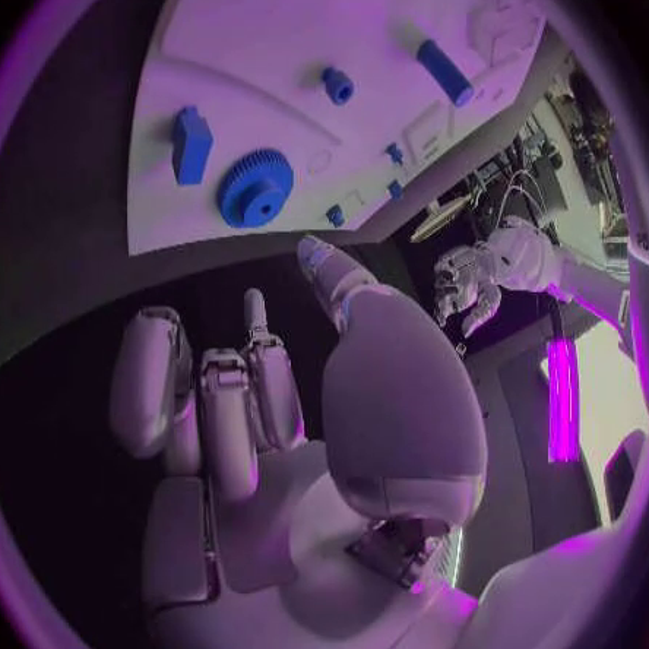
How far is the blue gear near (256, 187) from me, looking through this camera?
From the lens, the blue gear near (256, 187) is about 11.9 centimeters away.
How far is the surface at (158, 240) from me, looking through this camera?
From the lens, the surface at (158, 240) is about 11.5 centimeters away.
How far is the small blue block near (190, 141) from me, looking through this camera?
From the lens, the small blue block near (190, 141) is about 5.5 centimeters away.
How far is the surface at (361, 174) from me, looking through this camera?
From the lens, the surface at (361, 174) is about 21.6 centimeters away.
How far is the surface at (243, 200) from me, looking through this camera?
From the lens, the surface at (243, 200) is about 12.2 centimeters away.
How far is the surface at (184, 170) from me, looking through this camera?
From the lens, the surface at (184, 170) is about 6.4 centimeters away.
